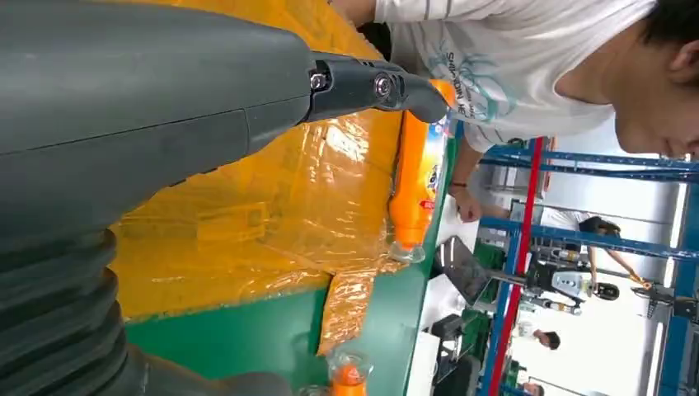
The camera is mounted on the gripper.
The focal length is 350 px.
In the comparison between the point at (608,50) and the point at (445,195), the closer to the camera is the point at (608,50).
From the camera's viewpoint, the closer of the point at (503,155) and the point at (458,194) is the point at (458,194).
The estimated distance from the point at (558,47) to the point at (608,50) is 7.0 centimetres.
